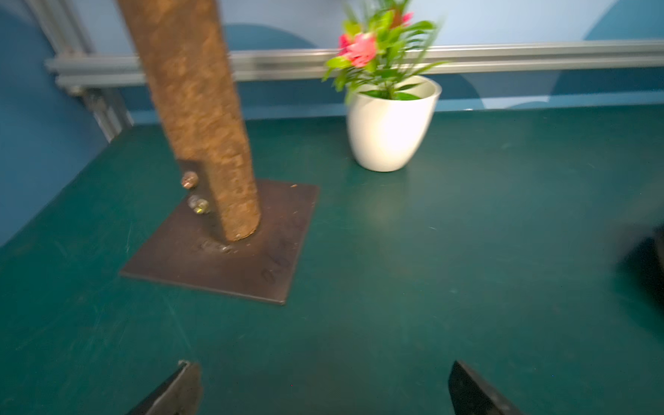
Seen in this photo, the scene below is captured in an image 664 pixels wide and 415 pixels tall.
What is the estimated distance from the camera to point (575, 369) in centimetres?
15.3

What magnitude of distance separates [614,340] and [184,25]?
0.30 metres

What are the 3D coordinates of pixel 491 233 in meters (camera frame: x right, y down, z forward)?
(0.142, 0.022, 0.227)

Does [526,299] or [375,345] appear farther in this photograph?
[526,299]

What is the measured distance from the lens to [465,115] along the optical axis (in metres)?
0.39

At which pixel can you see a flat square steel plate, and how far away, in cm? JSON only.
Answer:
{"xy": [277, 259], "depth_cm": 20.5}

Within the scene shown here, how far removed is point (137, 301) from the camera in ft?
0.59

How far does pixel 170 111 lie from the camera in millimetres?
144

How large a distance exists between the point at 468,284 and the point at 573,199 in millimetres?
169

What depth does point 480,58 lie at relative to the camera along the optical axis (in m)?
0.37

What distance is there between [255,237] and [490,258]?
0.652 feet

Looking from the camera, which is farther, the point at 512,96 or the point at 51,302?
the point at 512,96

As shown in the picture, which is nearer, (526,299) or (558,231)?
(526,299)

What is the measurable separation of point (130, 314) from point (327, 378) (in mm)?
144

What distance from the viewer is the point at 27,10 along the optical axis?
0.29 m

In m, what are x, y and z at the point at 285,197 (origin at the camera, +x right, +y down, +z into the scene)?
(-0.048, -0.009, 0.257)

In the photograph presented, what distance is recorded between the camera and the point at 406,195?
0.26 metres

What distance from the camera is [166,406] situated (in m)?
0.06
